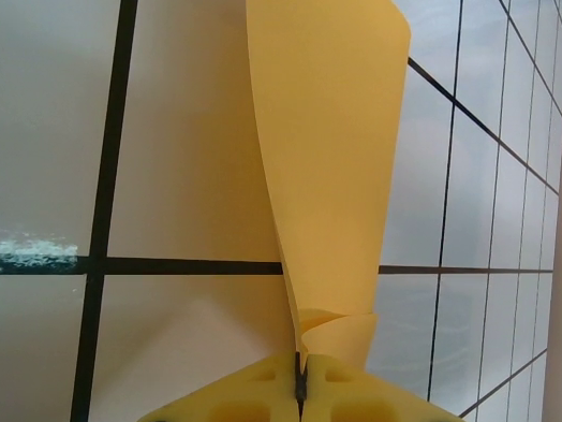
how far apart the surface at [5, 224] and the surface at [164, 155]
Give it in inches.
about 1.5 in

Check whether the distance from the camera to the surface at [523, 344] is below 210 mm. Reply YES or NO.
NO

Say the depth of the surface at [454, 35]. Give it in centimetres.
about 24.4 cm

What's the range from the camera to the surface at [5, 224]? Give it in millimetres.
about 81 mm

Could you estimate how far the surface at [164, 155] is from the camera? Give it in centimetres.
about 10.6 cm

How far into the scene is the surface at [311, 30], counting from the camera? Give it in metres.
about 0.133 m

